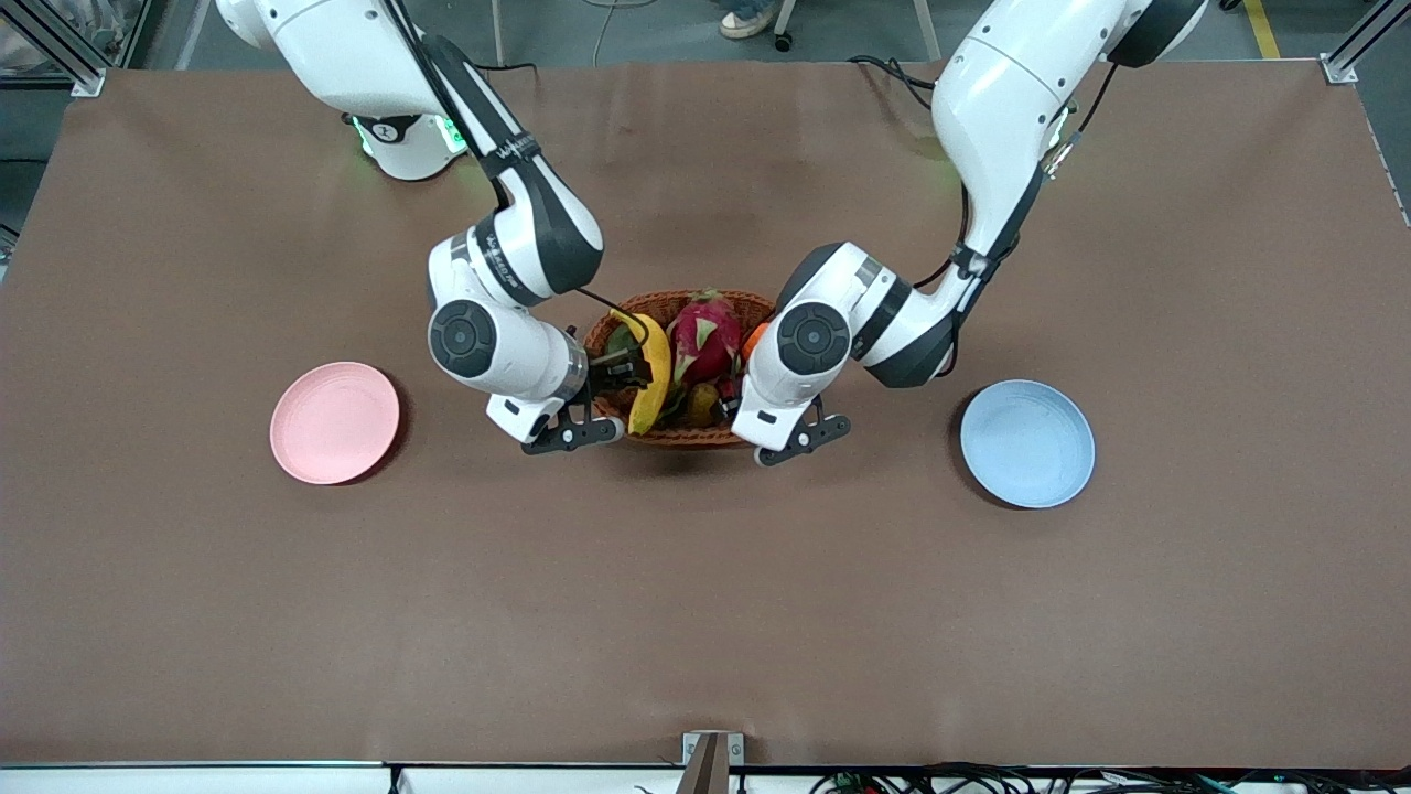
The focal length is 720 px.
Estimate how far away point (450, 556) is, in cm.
105.8
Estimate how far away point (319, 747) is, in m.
0.975
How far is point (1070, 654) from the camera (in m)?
0.999
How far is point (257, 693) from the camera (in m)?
0.995
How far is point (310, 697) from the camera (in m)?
0.992
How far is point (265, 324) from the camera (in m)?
1.196
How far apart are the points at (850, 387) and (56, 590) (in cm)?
119.8
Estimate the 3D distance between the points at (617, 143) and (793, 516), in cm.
74.5
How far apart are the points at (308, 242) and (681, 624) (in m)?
0.916
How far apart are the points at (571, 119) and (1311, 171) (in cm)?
132.3
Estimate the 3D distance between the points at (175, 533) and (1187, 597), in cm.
147.3
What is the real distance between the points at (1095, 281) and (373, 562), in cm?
122.8
